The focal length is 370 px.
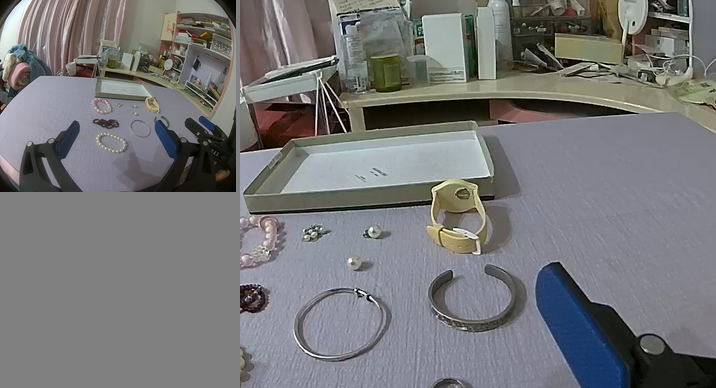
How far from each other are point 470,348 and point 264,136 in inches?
32.33

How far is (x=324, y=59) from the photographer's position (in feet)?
3.429

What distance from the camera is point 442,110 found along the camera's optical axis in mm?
971

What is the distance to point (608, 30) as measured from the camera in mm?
1121

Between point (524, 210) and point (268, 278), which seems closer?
point (268, 278)

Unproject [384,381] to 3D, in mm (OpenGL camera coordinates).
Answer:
(-53, -121, -207)

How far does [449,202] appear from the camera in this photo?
36.8cm

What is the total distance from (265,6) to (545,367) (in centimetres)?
127.4

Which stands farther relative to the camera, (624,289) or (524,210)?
(524,210)

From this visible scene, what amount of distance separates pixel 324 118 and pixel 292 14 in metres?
0.470

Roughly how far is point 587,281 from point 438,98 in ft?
2.223

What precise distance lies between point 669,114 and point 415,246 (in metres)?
0.573

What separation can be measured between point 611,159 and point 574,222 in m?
0.165

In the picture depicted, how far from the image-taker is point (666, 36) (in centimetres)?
95.6

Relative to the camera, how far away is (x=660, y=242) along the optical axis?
1.054 feet

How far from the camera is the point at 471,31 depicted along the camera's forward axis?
0.923 metres

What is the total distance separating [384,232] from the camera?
0.353 m

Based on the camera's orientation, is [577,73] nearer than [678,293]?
No

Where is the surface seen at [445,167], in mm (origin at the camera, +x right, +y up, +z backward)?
(-42, 35, -475)

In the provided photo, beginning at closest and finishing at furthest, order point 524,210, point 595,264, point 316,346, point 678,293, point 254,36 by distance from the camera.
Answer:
point 316,346
point 678,293
point 595,264
point 524,210
point 254,36

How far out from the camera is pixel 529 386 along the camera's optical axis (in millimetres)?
207

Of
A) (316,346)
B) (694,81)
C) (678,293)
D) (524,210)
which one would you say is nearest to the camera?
(316,346)

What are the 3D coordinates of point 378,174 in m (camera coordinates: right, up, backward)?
(-0.128, 0.025, -0.461)
